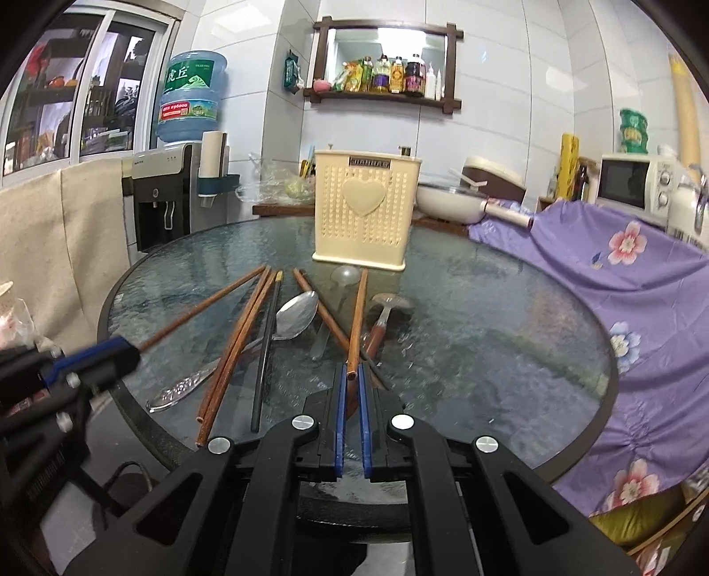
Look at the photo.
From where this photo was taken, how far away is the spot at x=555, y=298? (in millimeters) about 354 mm
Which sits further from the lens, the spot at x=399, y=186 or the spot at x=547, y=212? the spot at x=547, y=212
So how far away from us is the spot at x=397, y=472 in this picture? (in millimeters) about 64 mm
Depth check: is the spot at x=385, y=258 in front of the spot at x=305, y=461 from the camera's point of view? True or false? false
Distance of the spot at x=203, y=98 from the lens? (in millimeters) about 674 mm
